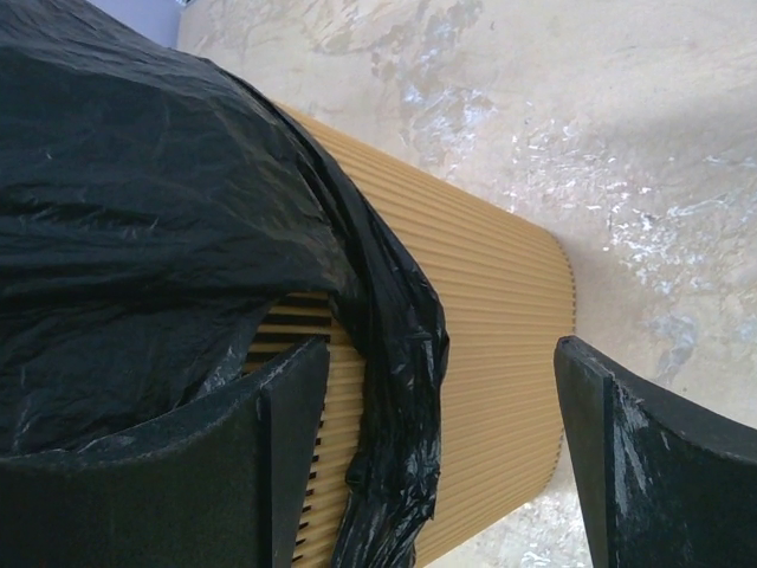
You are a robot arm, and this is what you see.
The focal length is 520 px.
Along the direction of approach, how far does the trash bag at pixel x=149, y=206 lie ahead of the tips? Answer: 0.8cm
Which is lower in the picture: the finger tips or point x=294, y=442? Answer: Point x=294, y=442
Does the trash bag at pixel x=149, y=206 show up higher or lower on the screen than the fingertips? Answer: Higher
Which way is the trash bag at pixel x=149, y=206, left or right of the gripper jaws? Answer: Left
